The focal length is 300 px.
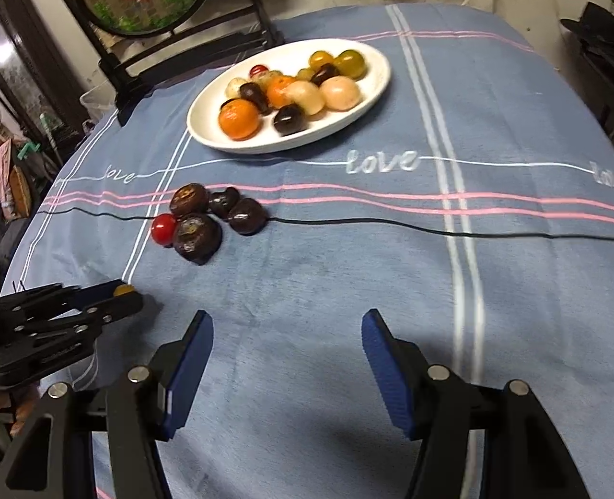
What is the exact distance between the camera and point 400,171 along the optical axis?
0.237m

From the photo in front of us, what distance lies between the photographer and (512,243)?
0.175m

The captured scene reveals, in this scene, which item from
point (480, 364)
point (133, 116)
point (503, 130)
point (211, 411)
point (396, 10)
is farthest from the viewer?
point (133, 116)

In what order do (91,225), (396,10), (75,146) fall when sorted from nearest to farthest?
(91,225)
(396,10)
(75,146)

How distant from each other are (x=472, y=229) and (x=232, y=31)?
47.74 inches

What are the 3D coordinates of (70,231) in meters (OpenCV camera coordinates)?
(-0.343, -0.024, 0.326)

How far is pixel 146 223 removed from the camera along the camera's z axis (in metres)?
0.300

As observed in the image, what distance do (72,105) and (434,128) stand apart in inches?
68.12

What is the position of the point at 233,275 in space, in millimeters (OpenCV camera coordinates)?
(-60, 21, 234)

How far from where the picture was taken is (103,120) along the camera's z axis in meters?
0.520

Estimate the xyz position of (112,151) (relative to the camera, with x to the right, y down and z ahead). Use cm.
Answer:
(-34.8, -17.6, 42.5)

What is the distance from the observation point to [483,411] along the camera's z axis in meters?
0.064

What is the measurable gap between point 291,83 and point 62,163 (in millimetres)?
1825

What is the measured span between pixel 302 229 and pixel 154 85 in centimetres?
57.0

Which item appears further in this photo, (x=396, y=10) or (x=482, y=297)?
(x=396, y=10)

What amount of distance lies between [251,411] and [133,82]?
0.649 metres

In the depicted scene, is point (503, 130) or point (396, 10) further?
point (396, 10)

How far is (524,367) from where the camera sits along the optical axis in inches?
5.31

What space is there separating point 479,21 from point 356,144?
0.404 m

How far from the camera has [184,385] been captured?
0.077m

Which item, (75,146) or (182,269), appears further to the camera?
(75,146)

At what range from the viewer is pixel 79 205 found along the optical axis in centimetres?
35.6

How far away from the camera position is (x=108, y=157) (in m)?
0.421
